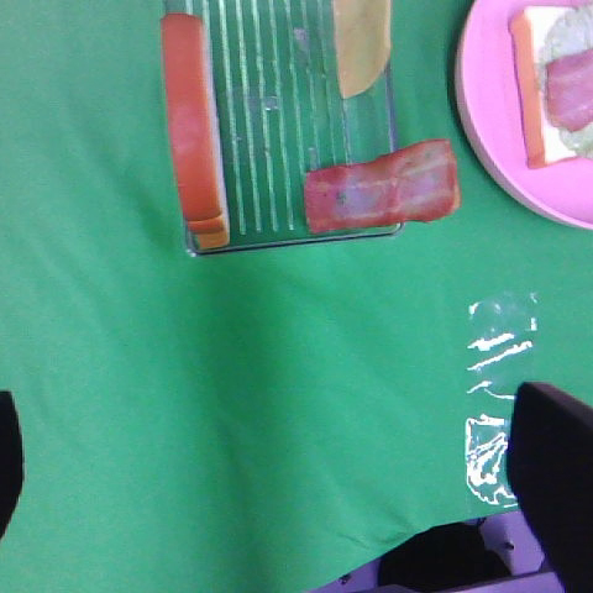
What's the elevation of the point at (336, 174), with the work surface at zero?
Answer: 3.0 cm
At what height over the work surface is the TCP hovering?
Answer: 27.5 cm
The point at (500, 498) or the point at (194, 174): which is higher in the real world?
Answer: The point at (194, 174)
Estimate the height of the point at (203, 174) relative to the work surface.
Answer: 11.7 cm
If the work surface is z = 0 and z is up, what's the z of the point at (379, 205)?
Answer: 4.5 cm
